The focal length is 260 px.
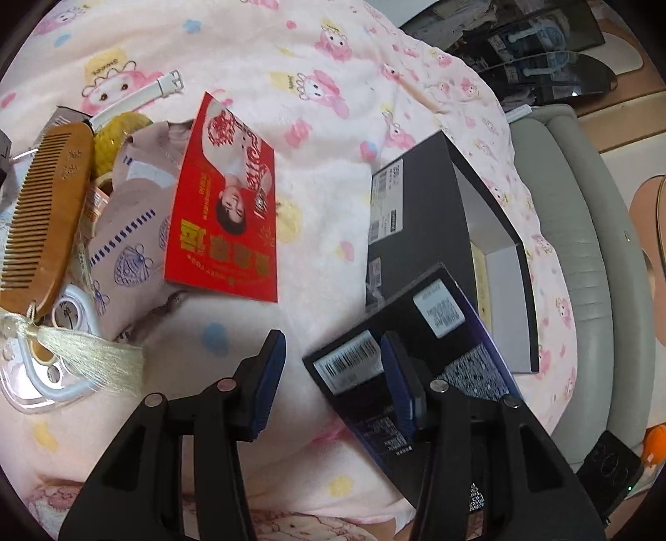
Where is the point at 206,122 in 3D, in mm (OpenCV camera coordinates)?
(-79, -95, 128)

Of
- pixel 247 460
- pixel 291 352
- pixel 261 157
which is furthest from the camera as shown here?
pixel 261 157

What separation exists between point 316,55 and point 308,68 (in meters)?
0.049

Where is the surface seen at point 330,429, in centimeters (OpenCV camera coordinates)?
(0.0, 10.8, 15.2)

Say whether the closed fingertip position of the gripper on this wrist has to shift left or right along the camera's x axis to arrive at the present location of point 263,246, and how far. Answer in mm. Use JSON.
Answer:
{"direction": "left", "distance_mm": 44}

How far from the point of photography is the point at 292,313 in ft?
0.545

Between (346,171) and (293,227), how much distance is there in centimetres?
10.0

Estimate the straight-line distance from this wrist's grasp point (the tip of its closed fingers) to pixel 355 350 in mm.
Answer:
19

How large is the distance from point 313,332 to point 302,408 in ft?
0.170

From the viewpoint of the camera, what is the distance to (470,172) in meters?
0.260

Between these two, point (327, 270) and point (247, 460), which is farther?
point (327, 270)

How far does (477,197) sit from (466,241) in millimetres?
180

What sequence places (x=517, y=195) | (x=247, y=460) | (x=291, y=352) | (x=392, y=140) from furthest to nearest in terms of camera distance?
(x=517, y=195) → (x=392, y=140) → (x=291, y=352) → (x=247, y=460)

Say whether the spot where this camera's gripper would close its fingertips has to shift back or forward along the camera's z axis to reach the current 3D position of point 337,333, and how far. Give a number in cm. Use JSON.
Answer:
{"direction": "forward", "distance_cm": 5.1}

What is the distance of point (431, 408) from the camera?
0.072 m

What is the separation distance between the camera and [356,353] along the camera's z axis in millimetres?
137

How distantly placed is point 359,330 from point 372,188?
0.649 feet

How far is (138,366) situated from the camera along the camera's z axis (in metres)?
0.084

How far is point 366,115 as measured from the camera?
0.290m

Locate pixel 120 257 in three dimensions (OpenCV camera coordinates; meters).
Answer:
(-0.085, -0.006, 0.078)

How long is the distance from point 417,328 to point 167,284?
0.123 metres

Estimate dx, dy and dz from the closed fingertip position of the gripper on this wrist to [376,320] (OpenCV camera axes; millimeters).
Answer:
(25, -9, 6)

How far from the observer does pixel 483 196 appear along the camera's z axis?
0.945 feet

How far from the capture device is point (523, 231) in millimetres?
465

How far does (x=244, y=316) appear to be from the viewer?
138 mm

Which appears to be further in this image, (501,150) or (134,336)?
(501,150)

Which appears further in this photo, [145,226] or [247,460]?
[247,460]
